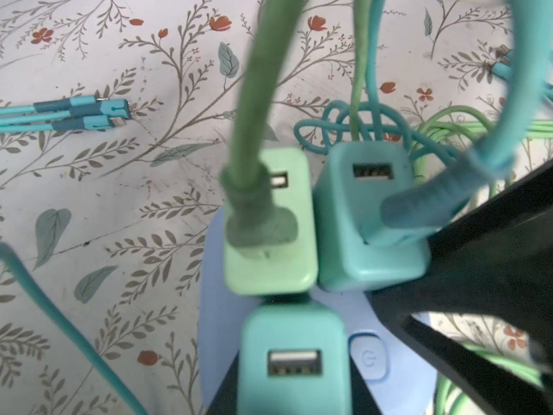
1. Which one is closer up, the surface at <287, 335> or the surface at <474, 100>?
the surface at <287, 335>
2. distance from camera to the surface at <203, 41>?
around 7.7 inches
3. Kindly provide the distance between the surface at <40, 273> and the surface at <107, 115>.
around 3.6 inches
4. What distance is the surface at <57, 388> from the camera at?
around 5.1 inches
5. Find the distance between the surface at <311, 286> and the camera.
around 2.6 inches
6. Need depth of the surface at <40, 273> from the camera.
around 5.8 inches
